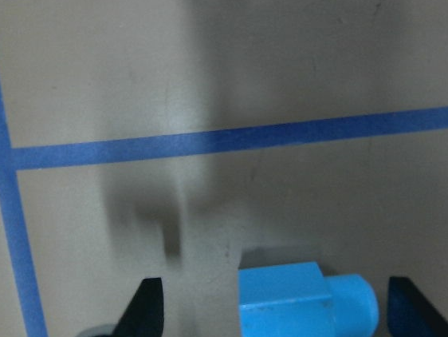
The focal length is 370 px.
Q: With depth held fixed, what translation aligns the gripper with the blue block? I need it in cm. Just the number. Count right and up as positive.
A: (0.4, -0.1)
Q: Depth of the blue block from the viewer? I need it in cm. Just the number.
A: 14.6
